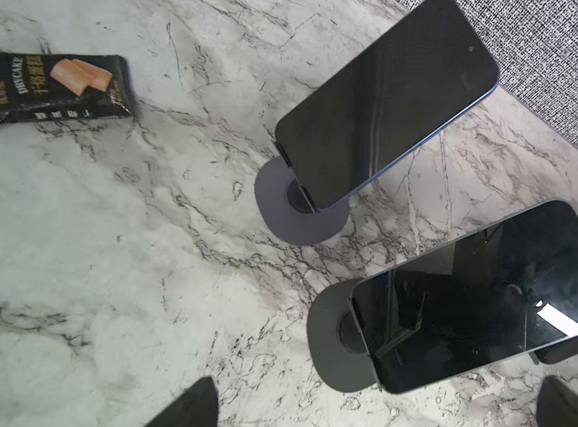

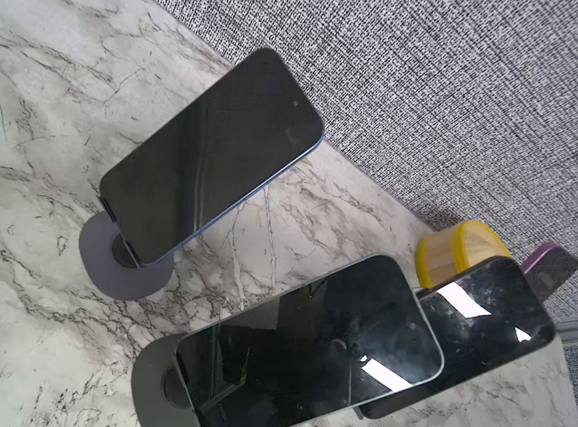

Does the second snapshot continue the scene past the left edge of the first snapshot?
no

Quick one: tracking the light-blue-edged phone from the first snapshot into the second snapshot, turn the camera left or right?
left

